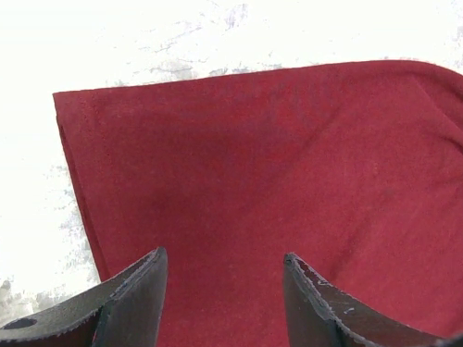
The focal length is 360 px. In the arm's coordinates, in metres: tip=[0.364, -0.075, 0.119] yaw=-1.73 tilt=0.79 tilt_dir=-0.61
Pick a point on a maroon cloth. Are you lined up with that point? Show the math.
Maroon cloth: at (386, 170)
Going straight down, the gripper lands at: (168, 215)
Gap right in the image ≈ 0.186 m
Gap up in the image ≈ 0.027 m
Image right, in the arm's axes = (cos(yaw), sin(yaw)) = (cos(-1.73), sin(-1.73)) = (-0.159, -0.987)
Image up, in the arm's axes = (-sin(yaw), cos(yaw)) = (0.987, -0.159)
Move = gap right × image right + gap up × image up = 0.186 × (-0.159, -0.987) + 0.027 × (0.987, -0.159) = (-0.003, -0.188) m
Target = tip + move = (0.364, -0.075) + (-0.003, -0.188) = (0.361, -0.263) m
Distance to move = √((-0.003)² + (-0.188)²) = 0.188 m
Lined up (within 0.02 m)? 0.188 ≥ 0.02, so no
